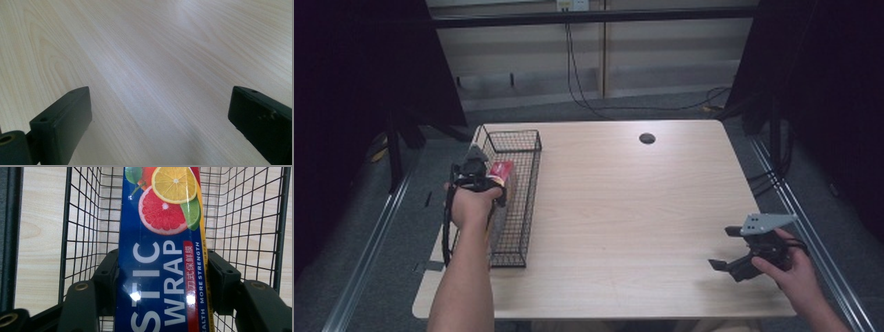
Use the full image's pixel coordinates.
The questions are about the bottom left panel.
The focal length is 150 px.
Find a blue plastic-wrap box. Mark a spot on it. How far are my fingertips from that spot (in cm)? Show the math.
Where the fingertips would meet: at (159, 258), depth ≈ 11.2 cm
Blue plastic-wrap box: at (162, 252), depth ≈ 6.8 cm
Forward = object depth - fingertip depth = 6.8 - 11.2 = -4.4 cm
Right of the fingertips ≈ -0.3 cm
Down from the fingertips ≈ -0.5 cm
Distance = √(forward² + right² + down²) = √((-4.4)² + (-0.3)² + (-0.5)²) = 4.4 cm
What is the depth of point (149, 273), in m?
0.066
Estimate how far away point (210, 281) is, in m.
0.072
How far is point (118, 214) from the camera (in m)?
0.169
